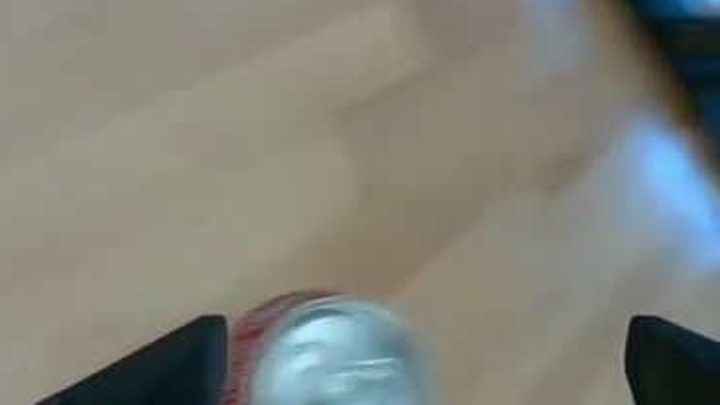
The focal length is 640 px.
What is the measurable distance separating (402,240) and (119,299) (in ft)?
0.503

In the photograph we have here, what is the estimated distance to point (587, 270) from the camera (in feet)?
1.386

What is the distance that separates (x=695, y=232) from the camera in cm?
50.0

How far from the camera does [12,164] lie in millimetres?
269

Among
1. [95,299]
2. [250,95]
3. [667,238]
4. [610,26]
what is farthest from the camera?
[610,26]

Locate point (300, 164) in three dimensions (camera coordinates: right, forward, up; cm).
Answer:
(-3.2, 34.0, 2.0)

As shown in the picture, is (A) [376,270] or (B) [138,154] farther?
(A) [376,270]

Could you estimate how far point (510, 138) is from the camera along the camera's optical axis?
428 mm

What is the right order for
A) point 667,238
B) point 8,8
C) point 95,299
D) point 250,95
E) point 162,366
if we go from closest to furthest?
point 162,366 < point 95,299 < point 8,8 < point 250,95 < point 667,238

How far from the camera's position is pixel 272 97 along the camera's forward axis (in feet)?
1.133

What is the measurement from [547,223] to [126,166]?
26.5cm

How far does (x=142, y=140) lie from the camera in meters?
0.301

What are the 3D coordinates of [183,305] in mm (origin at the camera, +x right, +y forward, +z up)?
(-79, 284, -46)

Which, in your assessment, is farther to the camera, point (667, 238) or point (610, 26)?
point (610, 26)

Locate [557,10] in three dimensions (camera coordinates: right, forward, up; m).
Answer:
(0.155, 0.504, 0.150)

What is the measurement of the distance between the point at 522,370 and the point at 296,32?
0.235 meters

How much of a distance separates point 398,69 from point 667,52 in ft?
0.941

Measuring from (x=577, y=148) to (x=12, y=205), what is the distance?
1.186 ft

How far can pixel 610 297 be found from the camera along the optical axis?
16.78 inches

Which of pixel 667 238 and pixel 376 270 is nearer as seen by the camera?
pixel 376 270

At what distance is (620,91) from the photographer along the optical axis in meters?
0.511

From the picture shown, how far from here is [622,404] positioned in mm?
399

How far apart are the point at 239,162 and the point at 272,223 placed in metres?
0.035
